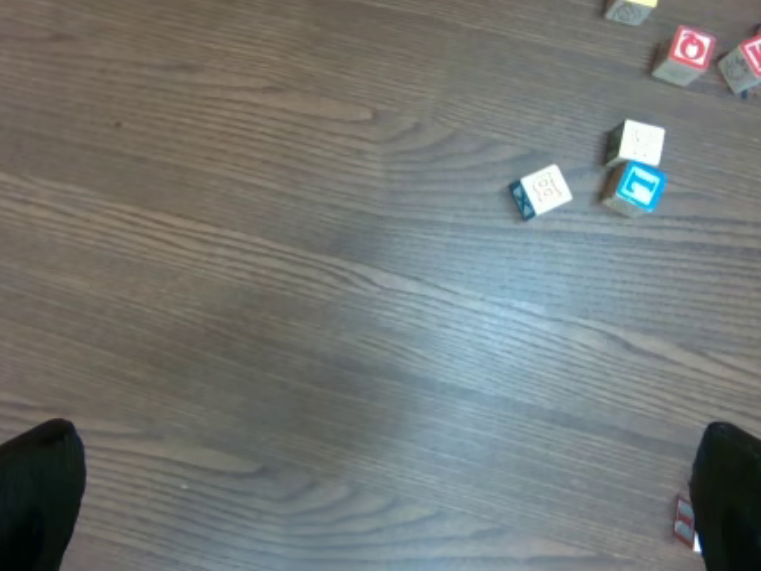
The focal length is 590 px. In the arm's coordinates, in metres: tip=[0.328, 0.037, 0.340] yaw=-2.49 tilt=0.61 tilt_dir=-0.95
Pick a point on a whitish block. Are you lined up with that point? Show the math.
Whitish block: pixel (641, 142)
Where the gripper would land if lowered vertically: (366, 364)
Gap right in the image ≈ 0.203 m
Gap up in the image ≈ 0.164 m
Image right, in the arm's axes = (cos(yaw), sin(yaw)) = (cos(-2.49), sin(-2.49)) = (-0.795, -0.606)
Image up, in the arm's axes = (-sin(yaw), cos(yaw)) = (0.606, -0.795)
Move = gap right * image right + gap up * image up = 0.203 * (-0.795, -0.606) + 0.164 * (0.606, -0.795) = (-0.062, -0.253) m
Target = tip + move = (0.328, 0.037) + (-0.062, -0.253) = (0.266, -0.216) m
Distance to move = sqrt((-0.062)^2 + (-0.253)^2) = 0.260 m
Lined up (within 0.02 m)? 0.260 >= 0.02, so no
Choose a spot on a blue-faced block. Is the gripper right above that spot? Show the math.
Blue-faced block: pixel (634, 189)
Where the gripper would land if lowered vertically: (366, 364)
Gap right in the image ≈ 0.196 m
Gap up in the image ≈ 0.128 m
Image right, in the arm's axes = (cos(yaw), sin(yaw)) = (cos(-2.49), sin(-2.49)) = (-0.795, -0.606)
Image up, in the arm's axes = (-sin(yaw), cos(yaw)) = (0.606, -0.795)
Move = gap right * image right + gap up * image up = 0.196 * (-0.795, -0.606) + 0.128 * (0.606, -0.795) = (-0.078, -0.221) m
Target = tip + move = (0.328, 0.037) + (-0.078, -0.221) = (0.250, -0.184) m
Distance to move = sqrt((-0.078)^2 + (-0.221)^2) = 0.234 m
Lined up (within 0.02 m)? 0.234 >= 0.02, so no
